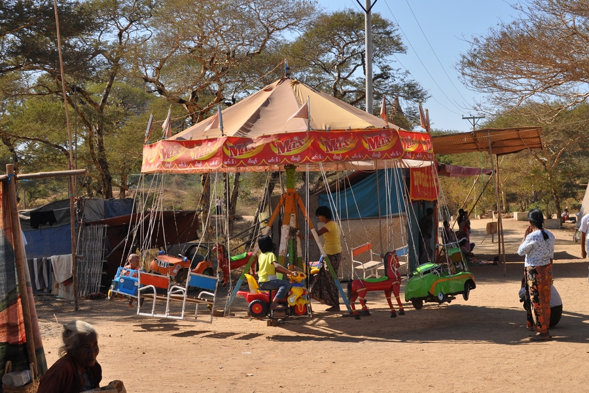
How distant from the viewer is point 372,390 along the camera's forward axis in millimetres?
5512

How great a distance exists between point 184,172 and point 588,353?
667cm

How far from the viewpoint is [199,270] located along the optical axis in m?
11.5

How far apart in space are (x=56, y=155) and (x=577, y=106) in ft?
82.5

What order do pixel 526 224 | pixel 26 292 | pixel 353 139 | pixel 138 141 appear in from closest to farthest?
1. pixel 26 292
2. pixel 353 139
3. pixel 138 141
4. pixel 526 224

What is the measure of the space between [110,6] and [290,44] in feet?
23.7

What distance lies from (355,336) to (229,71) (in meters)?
14.6

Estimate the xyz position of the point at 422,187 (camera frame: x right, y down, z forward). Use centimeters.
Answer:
(331, -25, 1528)

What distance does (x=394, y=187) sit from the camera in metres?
14.9

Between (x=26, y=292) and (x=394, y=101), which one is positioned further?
(x=394, y=101)

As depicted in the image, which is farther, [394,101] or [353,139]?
[394,101]

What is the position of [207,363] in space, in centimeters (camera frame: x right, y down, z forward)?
(-99, 189, 671)

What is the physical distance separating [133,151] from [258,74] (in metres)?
6.04

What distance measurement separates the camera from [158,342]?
7996mm

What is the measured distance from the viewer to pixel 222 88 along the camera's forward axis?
67.3 ft

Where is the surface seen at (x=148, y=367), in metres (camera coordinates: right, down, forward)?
(-1.61, 1.89, 6.53)

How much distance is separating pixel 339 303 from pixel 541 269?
4.51 metres

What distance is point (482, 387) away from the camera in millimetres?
5492

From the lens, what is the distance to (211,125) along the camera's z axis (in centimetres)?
898

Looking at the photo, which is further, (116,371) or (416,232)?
(416,232)

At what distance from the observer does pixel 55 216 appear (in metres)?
13.1

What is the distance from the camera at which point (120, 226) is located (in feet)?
43.9

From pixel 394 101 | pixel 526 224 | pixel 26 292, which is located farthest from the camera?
pixel 526 224
